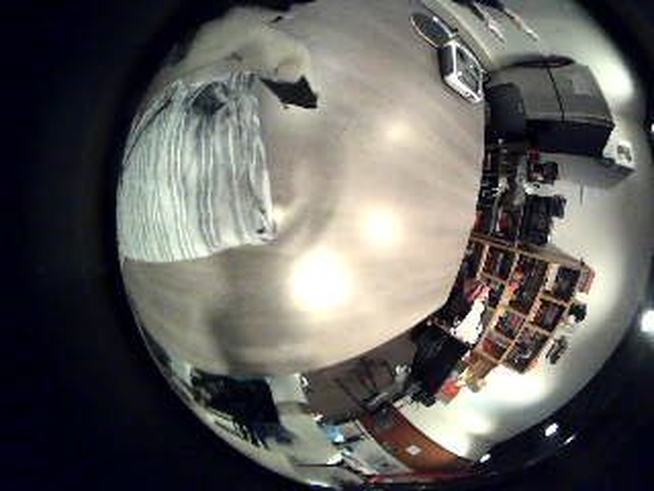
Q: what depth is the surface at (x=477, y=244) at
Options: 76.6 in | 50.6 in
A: 76.6 in
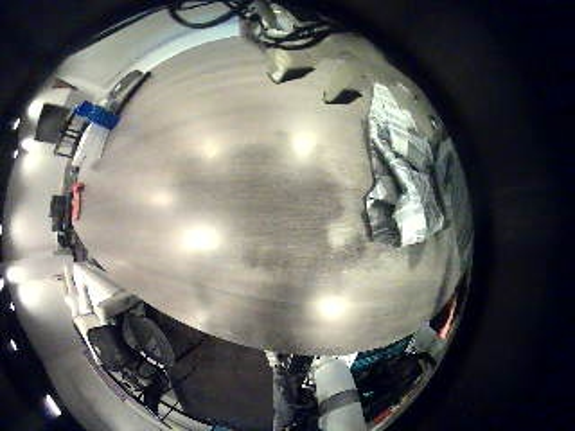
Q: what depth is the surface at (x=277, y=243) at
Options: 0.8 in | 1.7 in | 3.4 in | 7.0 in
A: 7.0 in
